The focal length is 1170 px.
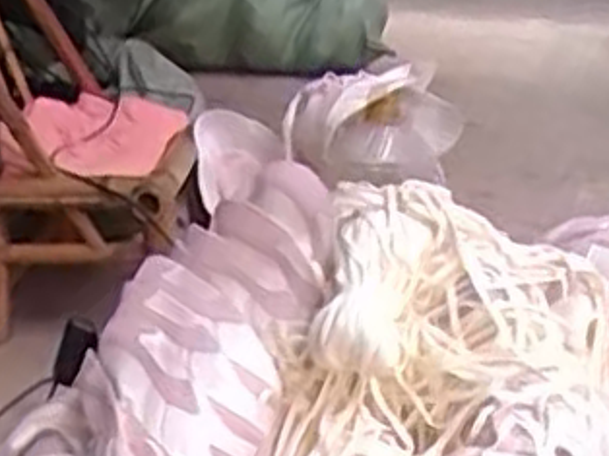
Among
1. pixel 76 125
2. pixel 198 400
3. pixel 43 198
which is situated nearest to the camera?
pixel 198 400

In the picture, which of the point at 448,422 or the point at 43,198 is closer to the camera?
the point at 448,422

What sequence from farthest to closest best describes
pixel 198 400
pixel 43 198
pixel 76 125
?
pixel 76 125 > pixel 43 198 > pixel 198 400

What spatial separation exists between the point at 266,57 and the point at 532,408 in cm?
200.0

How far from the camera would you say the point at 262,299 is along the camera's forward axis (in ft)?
3.861

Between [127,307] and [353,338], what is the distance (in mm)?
223

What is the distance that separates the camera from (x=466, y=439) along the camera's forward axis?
3.668ft

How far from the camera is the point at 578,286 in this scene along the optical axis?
120.1 cm

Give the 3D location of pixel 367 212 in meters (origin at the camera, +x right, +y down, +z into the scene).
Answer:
(0.064, -0.016, 1.201)

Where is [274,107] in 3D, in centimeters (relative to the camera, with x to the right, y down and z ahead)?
(-7.5, -30.1, 292.7)

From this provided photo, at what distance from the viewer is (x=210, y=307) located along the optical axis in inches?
44.95

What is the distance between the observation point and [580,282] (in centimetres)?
120.0

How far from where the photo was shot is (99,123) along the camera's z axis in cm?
183.2

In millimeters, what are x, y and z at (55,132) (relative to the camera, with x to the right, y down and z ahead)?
(-382, -146, 1793)

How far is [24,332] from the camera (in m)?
1.675

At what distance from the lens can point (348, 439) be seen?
1.133 meters

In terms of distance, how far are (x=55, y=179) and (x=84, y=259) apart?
12.5 cm

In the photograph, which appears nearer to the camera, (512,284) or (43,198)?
(512,284)

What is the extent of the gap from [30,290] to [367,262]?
2.252 feet

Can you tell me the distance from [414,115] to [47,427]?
0.755 m

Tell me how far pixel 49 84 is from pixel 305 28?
44.39 inches

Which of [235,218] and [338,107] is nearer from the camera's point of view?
[235,218]

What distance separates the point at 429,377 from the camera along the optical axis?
3.750 ft
